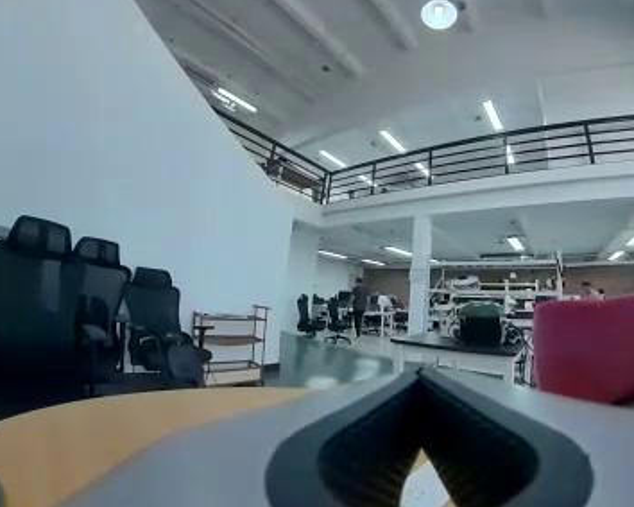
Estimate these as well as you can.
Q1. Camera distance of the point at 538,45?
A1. 2.84 m

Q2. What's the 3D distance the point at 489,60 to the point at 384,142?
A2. 3.73 m

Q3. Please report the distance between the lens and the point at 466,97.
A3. 4.21 m

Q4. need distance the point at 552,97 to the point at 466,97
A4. 1.71 m

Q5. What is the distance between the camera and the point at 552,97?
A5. 2.84 m

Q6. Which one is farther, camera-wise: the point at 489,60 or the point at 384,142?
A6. the point at 384,142

